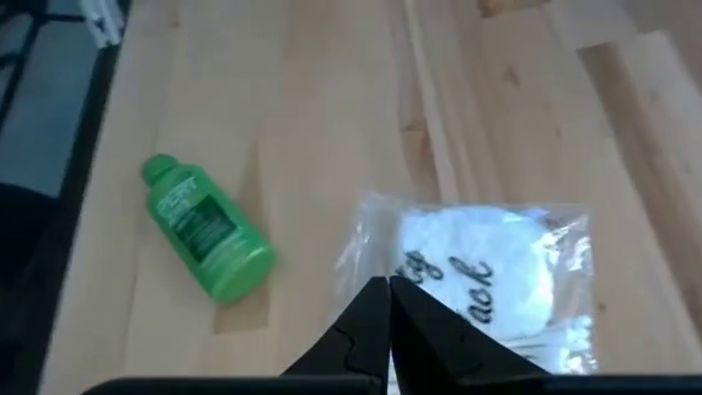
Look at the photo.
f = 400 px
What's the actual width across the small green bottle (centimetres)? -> 3.7 centimeters
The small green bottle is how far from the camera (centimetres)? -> 19.9 centimeters
